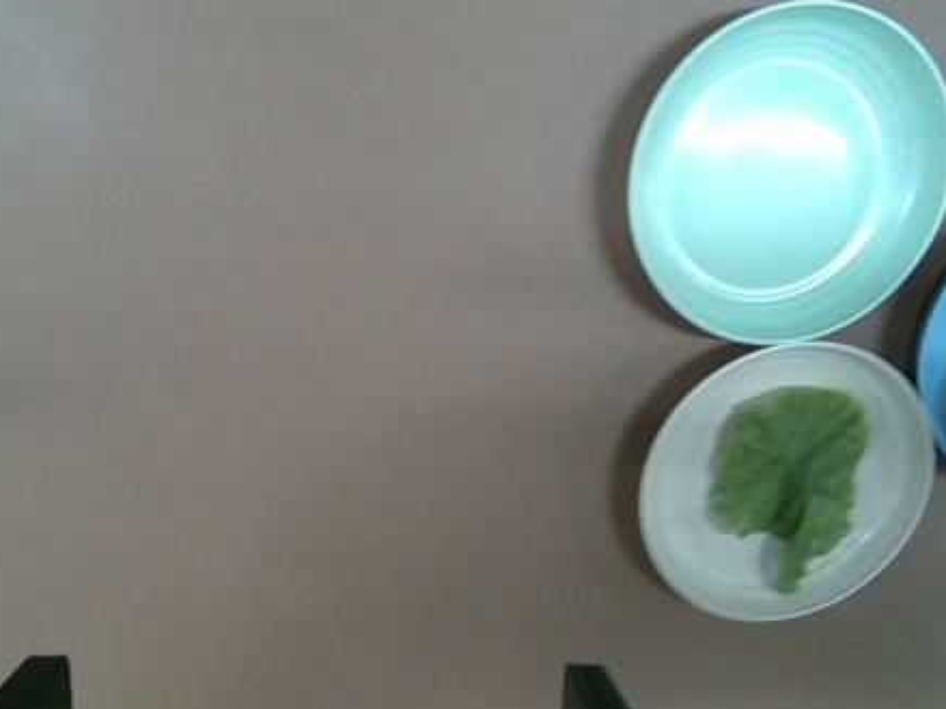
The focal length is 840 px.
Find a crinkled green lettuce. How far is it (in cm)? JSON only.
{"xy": [791, 449], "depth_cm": 55.0}
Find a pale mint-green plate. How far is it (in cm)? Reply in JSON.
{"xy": [798, 143], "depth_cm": 50.4}
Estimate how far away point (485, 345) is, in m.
0.532
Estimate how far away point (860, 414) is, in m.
0.549
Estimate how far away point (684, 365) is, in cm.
54.5
